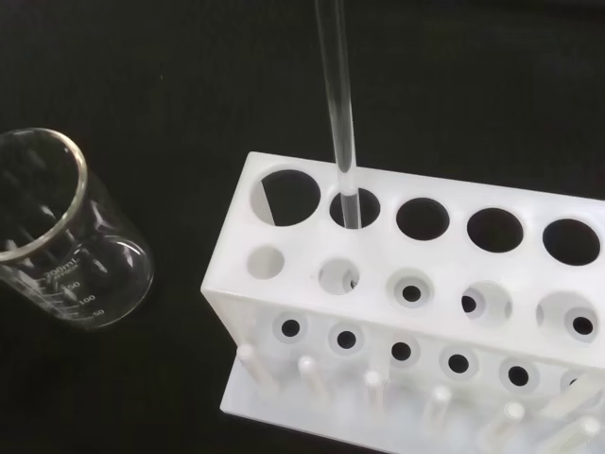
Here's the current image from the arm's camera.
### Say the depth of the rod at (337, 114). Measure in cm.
20.6 cm

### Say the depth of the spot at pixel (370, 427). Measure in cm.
27.9 cm

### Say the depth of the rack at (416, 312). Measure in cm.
21.8 cm

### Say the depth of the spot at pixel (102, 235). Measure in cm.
27.5 cm

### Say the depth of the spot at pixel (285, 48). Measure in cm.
41.3 cm

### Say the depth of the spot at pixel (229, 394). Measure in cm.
29.5 cm

